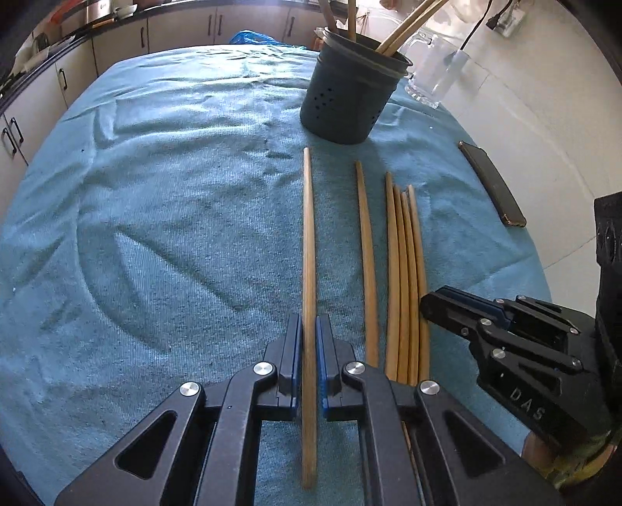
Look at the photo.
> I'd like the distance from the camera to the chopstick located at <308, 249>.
I'd say 0.151 m.
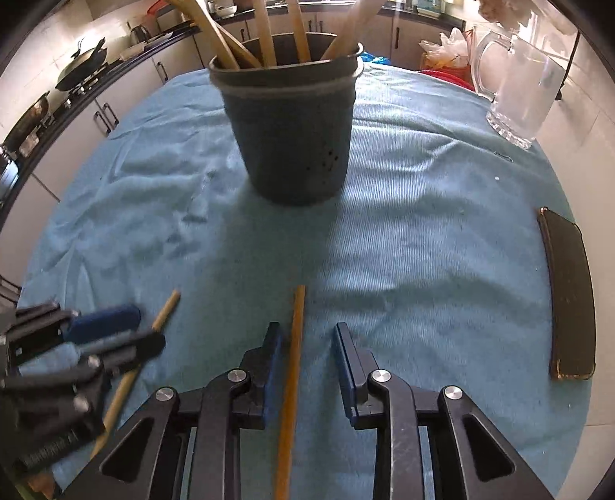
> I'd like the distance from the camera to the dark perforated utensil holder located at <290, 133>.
I'd say 0.113 m.
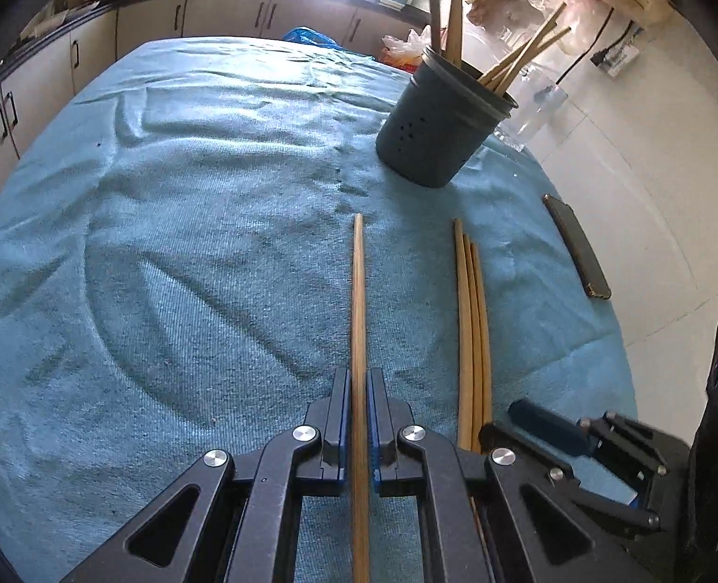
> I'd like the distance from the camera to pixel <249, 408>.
I'd say 0.108 m.
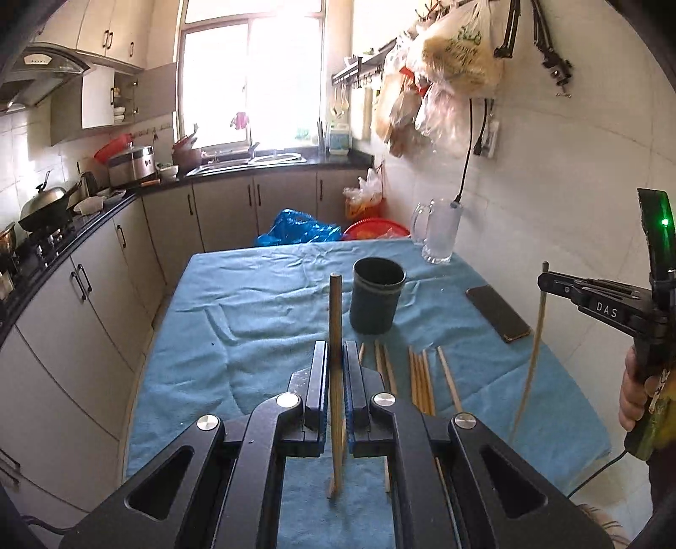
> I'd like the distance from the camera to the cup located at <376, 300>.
I'd say 0.377 m.
